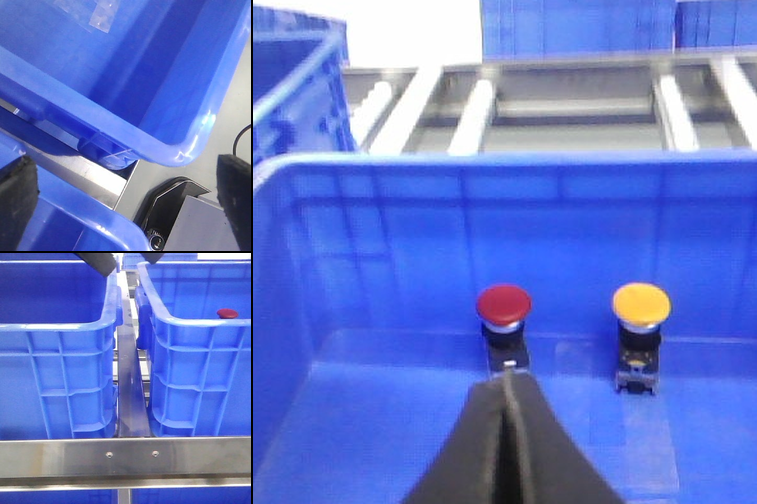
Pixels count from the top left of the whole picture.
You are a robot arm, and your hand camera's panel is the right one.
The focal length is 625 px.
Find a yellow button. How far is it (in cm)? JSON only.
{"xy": [641, 306], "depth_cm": 38.8}
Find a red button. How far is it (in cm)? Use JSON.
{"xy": [504, 306], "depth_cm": 39.7}
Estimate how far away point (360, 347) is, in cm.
46.7
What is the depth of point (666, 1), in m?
0.958
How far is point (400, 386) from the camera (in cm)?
43.5
